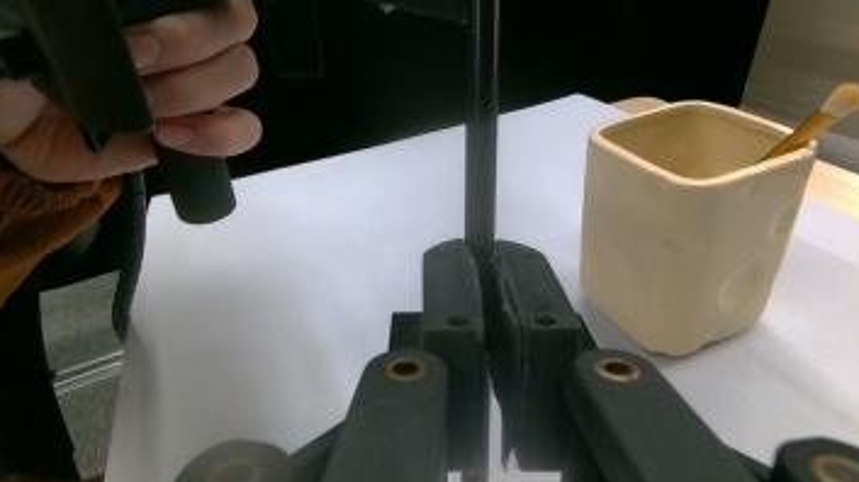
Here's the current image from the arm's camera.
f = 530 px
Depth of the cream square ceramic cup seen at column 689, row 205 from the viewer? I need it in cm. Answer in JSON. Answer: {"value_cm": 22.7}
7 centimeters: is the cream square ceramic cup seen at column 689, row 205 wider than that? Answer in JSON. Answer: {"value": true}
